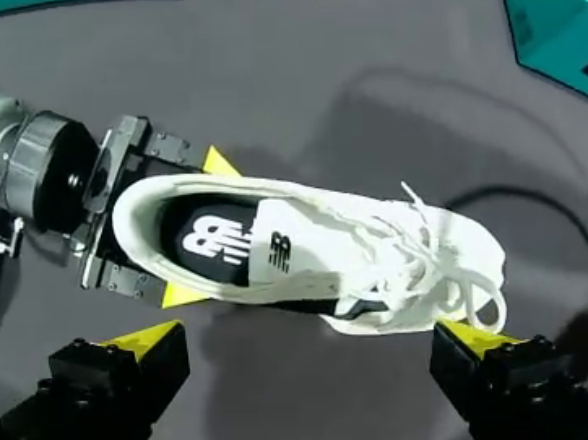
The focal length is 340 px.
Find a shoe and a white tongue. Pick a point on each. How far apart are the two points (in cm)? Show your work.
Shoe: pixel (379, 267), depth ≈ 20.2 cm
White tongue: pixel (296, 239), depth ≈ 19.4 cm
Difference across the image ≈ 5.3 cm
Depth difference = 20.2 − 19.4 = 0.8 cm
Distance = √(difference across the image² + depth difference²) = √(5.3² + 0.8²) = 5.4 cm
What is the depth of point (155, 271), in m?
0.18
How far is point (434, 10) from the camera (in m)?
0.34
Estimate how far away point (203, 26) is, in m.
0.31
